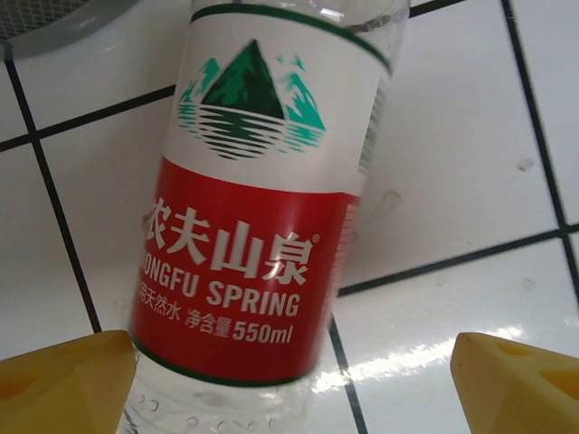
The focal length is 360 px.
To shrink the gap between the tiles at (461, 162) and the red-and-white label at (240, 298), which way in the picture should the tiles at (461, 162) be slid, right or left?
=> Left
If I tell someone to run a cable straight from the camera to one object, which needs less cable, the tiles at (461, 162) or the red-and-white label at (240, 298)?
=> The red-and-white label
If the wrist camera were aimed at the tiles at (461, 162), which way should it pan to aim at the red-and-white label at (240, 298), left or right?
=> Left
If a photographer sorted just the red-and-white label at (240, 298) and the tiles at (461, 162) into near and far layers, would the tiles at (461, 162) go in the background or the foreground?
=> The background
